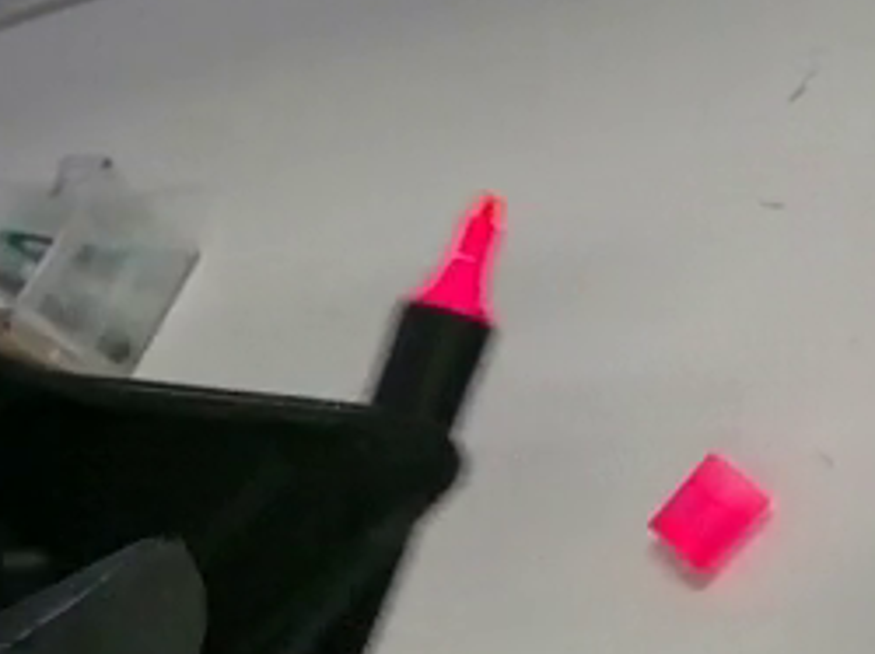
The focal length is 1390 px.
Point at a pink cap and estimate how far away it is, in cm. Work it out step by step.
Pixel: (715, 508)
Endpoints: (676, 555), (745, 476)
Span in the image = sqrt((745 - 676)^2 + (555 - 476)^2) = 105 px
True span: about 3.1 cm
Depth = focal length * true span / span in the image = 1390 * 3.1 / 105 = 41.0 cm
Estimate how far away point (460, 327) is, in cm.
26.2
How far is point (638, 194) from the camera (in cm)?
51.5
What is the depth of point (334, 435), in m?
0.246
